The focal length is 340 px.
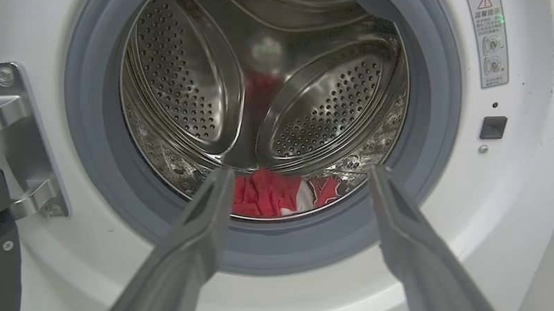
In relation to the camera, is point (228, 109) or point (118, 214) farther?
point (228, 109)

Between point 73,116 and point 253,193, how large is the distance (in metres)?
0.293

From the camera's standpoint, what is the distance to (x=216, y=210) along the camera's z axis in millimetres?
95

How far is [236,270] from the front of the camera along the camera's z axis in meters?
0.377

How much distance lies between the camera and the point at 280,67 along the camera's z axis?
659 mm

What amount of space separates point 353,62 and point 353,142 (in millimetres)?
163

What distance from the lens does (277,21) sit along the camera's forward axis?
616 millimetres

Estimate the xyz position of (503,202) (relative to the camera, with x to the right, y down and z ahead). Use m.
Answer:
(0.229, 0.048, 0.328)

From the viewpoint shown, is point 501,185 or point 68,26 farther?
point 501,185

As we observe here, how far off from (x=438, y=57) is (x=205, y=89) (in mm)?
492

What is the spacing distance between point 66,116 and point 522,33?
1.256 ft

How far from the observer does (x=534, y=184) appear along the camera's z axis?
314 millimetres

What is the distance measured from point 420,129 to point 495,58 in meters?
0.090

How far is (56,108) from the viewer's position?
294mm

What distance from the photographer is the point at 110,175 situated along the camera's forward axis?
32.1 centimetres

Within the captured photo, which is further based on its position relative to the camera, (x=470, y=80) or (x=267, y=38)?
(x=267, y=38)

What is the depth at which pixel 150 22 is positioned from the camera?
0.630 m

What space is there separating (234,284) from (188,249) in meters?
0.329

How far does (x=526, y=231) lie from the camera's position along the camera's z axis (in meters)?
0.341

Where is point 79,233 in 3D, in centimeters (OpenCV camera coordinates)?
(-19.1, 7.6, 34.9)

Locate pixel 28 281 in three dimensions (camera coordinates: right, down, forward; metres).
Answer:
(-0.240, 0.123, 0.349)

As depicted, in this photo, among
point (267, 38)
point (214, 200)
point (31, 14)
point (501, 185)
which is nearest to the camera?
point (214, 200)

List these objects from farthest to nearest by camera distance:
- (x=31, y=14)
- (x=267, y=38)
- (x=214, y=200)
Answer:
(x=267, y=38) > (x=31, y=14) > (x=214, y=200)
